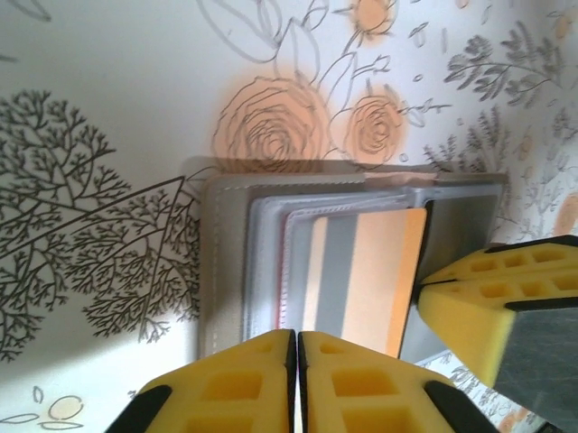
[request] please estimate depth for the spot at x=87, y=32
Tell me briefly.
[reply] Maybe 2.9 inches.
[request] please estimate depth for the spot at x=59, y=188
Tell me briefly.
[reply] Maybe 3.1 inches.
[request] please estimate depth for the spot at x=294, y=273
Tell me briefly.
[reply] Maybe 4.1 inches.
[request] please estimate depth for the spot at x=206, y=164
Tell me briefly.
[reply] Maybe 3.7 inches.
[request] please estimate depth for the spot at x=563, y=370
Tell me briefly.
[reply] Maybe 4.7 inches.
